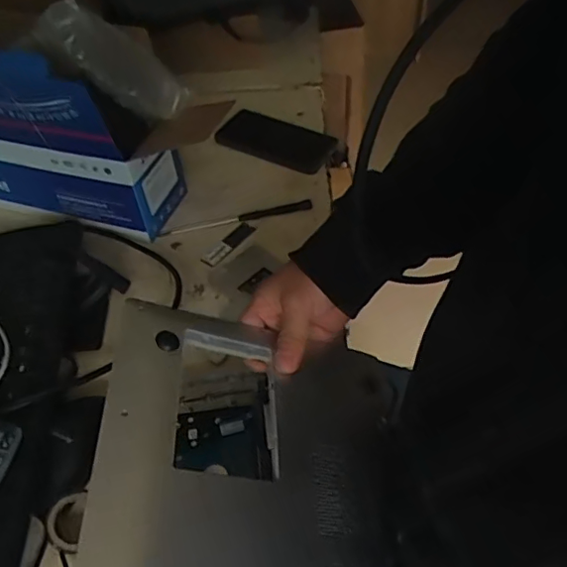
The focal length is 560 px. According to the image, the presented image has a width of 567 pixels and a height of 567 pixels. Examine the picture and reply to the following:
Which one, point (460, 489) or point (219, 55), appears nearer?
point (460, 489)

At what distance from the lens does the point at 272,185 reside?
27.61 inches

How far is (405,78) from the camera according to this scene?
2078 mm

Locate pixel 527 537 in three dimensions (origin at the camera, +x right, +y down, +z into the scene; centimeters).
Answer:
(9.0, 9.4, 20.9)

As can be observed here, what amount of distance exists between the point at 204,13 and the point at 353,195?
400mm

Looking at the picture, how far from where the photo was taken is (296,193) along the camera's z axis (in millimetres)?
695

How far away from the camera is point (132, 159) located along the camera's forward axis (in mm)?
548

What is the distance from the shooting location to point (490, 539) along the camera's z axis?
8.79 inches

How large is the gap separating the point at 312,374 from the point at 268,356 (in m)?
0.054

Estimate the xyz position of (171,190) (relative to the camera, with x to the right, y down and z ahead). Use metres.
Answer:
(-0.129, -0.107, 0.654)

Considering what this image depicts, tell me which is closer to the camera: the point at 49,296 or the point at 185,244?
the point at 49,296

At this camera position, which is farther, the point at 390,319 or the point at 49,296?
the point at 49,296

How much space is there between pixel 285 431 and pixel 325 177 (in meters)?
0.366

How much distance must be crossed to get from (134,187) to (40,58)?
6.34 inches

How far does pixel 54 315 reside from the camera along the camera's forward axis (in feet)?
1.793

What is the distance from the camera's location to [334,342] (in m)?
0.493

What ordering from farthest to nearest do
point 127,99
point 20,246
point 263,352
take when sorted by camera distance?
point 20,246 > point 127,99 > point 263,352

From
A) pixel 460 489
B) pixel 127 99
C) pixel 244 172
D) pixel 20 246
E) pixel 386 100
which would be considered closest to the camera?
pixel 460 489

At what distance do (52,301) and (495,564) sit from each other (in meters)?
0.470

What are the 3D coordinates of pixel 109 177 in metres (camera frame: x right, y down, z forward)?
(-0.176, -0.107, 0.571)

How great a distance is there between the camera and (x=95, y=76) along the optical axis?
483 mm

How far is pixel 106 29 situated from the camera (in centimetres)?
47.2

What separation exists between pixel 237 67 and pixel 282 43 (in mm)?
78
